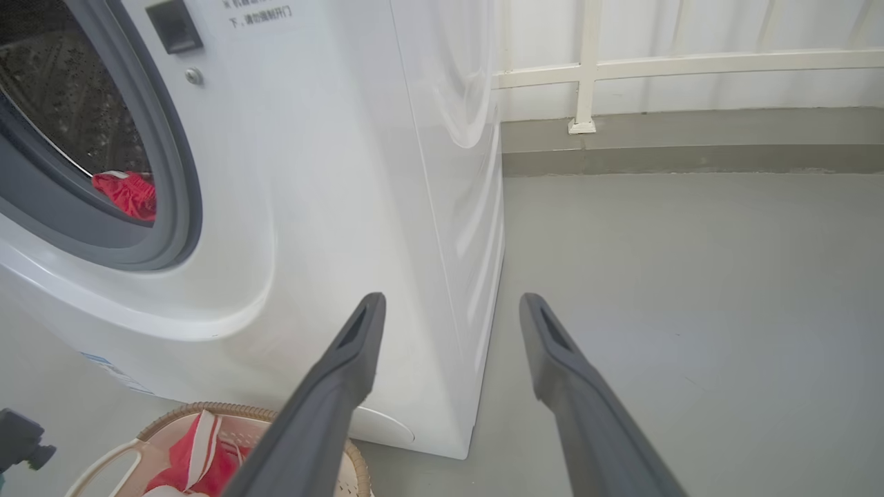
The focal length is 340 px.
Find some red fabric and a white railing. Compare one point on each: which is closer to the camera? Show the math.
Red fabric: at (130, 192), depth ≈ 33.2 cm
White railing: at (750, 63), depth ≈ 71.7 cm
Comparison: 33.2 < 71.7
Closer to the camera: red fabric
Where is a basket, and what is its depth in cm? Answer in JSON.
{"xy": [246, 420], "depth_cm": 34.7}
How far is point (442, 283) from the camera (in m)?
0.250
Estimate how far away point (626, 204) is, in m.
0.732
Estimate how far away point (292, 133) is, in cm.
15.3
